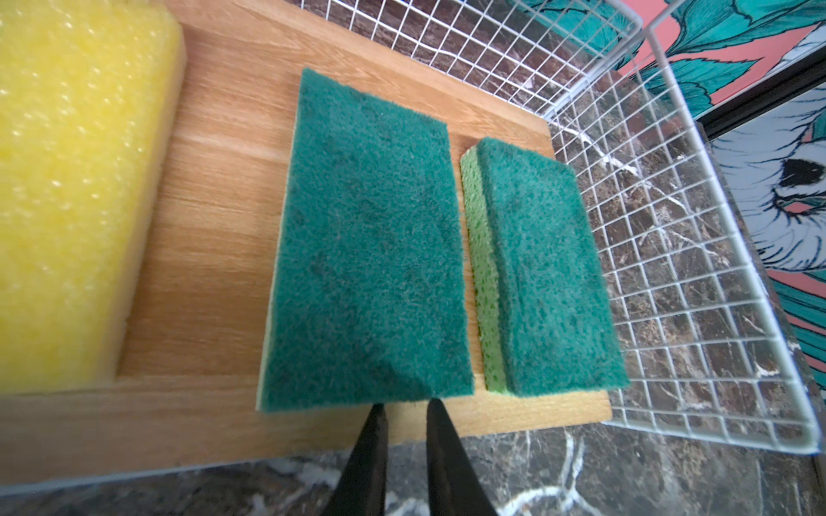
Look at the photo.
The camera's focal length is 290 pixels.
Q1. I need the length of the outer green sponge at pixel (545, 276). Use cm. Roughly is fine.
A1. 11 cm.

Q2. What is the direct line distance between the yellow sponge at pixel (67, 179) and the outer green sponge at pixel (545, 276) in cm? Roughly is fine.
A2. 17 cm.

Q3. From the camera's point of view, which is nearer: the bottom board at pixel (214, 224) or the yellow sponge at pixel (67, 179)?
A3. The yellow sponge.

